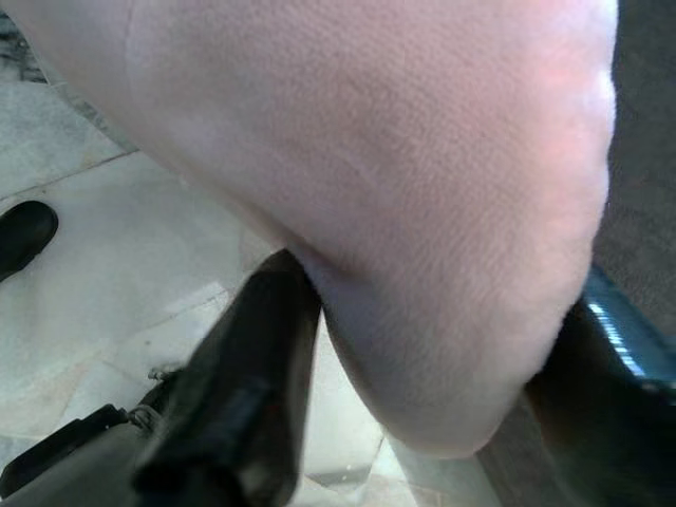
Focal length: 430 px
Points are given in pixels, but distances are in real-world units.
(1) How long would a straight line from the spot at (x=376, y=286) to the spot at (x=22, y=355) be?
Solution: Approximately 27.0 inches.
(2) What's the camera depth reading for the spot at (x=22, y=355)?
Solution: Approximately 22.6 inches.
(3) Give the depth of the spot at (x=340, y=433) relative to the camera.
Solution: Approximately 25.9 inches.
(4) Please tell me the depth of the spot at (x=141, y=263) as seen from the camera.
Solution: Approximately 24.6 inches.
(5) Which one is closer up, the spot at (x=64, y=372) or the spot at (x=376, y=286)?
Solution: The spot at (x=376, y=286).
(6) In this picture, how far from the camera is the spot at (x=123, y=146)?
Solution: Approximately 25.3 inches.
